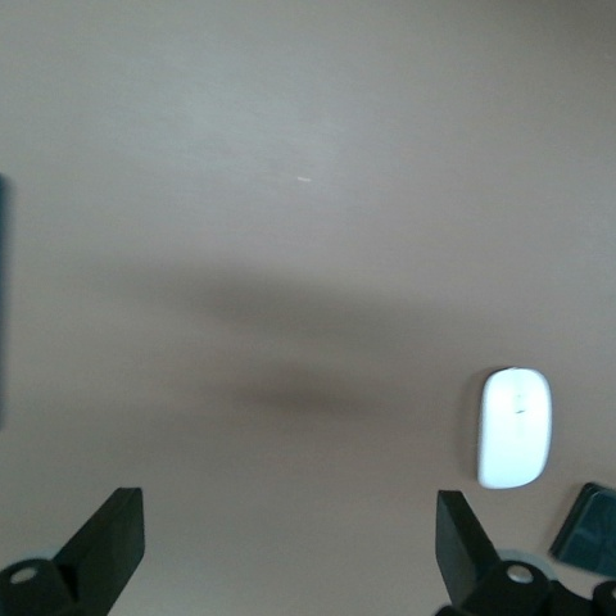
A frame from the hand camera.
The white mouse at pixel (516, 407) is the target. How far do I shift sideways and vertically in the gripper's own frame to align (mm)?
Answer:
The gripper should go 177 millimetres to the right and 42 millimetres down.
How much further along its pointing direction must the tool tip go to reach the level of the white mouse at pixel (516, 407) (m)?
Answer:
Close to 0.26 metres.
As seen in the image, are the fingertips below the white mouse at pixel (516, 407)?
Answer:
Yes.
